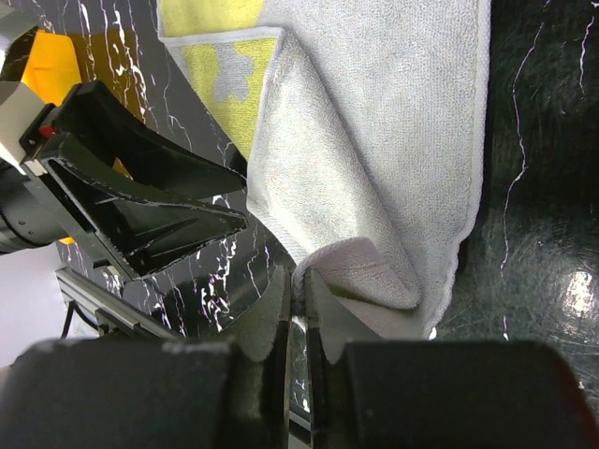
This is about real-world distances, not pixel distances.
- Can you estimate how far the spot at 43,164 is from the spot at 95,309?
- Around 55.3 centimeters
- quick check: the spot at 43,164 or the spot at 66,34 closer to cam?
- The spot at 43,164
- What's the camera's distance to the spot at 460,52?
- Around 16.8 centimeters
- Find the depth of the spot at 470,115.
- Around 17.2 centimeters
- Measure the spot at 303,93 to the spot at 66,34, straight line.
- Around 37.2 centimeters
